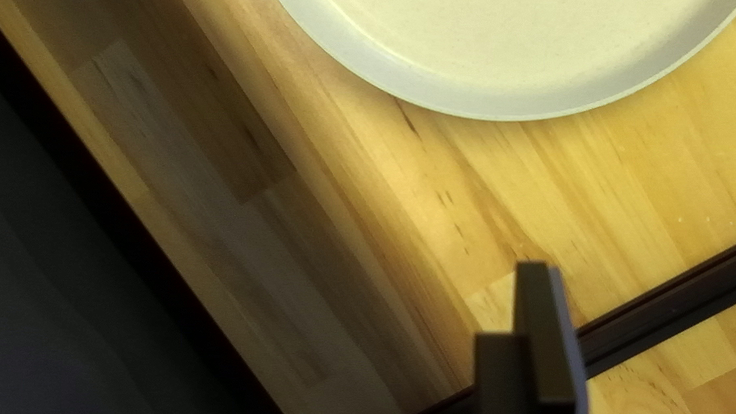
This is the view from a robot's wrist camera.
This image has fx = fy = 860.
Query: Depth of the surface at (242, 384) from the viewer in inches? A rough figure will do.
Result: 18 inches.
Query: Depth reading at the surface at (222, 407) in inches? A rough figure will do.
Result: 20 inches.
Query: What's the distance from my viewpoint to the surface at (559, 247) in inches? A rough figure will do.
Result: 17 inches.
